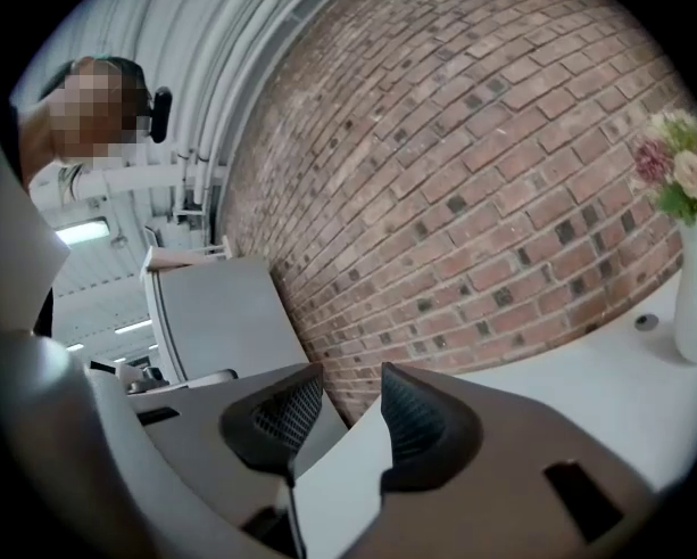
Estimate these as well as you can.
camera to the point at (x=272, y=182) distance pls
Answer: 81.8 centimeters
Guess how far the point at (x=424, y=238) is from the lens.
Answer: 42.4 centimeters
Checking: how far is the point at (x=217, y=286) from my camera right now?
Answer: 65.4 centimeters
Is the point at (x=412, y=218) located more distant from the camera compared to the point at (x=287, y=272)?
Answer: no
